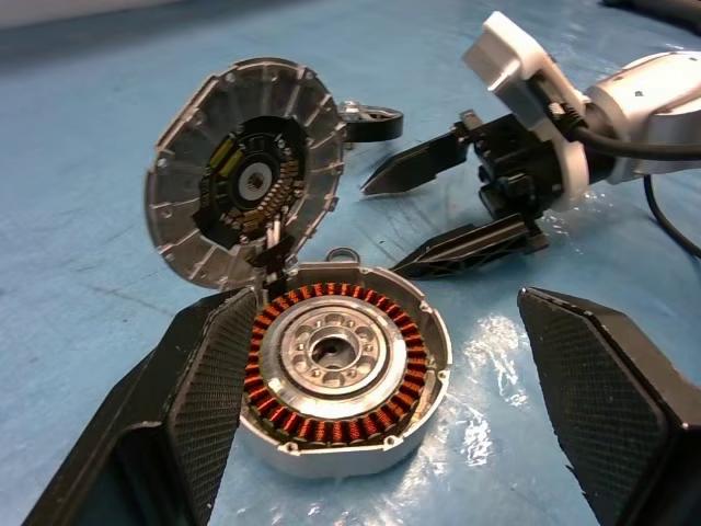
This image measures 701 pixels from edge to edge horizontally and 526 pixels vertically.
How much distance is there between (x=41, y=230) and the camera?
0.25 metres

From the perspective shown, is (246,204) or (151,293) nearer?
(246,204)

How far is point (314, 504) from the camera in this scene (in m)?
0.15

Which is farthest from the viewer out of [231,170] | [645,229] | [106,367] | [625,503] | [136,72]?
[136,72]

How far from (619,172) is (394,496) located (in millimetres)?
199

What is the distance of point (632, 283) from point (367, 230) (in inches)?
6.23

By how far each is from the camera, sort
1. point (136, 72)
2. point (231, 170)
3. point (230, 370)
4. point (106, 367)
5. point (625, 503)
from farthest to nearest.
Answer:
point (136, 72) > point (106, 367) > point (231, 170) > point (230, 370) > point (625, 503)

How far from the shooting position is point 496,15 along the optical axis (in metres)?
0.19

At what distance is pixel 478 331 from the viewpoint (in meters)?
0.22

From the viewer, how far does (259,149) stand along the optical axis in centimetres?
15.4

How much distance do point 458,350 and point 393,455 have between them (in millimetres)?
74

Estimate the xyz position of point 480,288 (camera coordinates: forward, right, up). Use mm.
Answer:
(237, 70, -11)

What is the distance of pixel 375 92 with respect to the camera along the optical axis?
420 millimetres

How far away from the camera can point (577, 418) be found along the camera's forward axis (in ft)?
0.26

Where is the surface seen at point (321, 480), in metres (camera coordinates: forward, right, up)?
(0.161, -0.011, -0.079)

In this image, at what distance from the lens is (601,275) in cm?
25.5

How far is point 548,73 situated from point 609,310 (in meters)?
0.14

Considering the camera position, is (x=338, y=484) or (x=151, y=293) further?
(x=151, y=293)

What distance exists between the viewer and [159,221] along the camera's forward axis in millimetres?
132

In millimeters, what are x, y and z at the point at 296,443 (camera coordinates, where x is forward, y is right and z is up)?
(144, -18, -58)

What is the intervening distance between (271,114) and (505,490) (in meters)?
0.16

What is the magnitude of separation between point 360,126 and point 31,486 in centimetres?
25.6

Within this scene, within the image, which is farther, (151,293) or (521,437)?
(151,293)
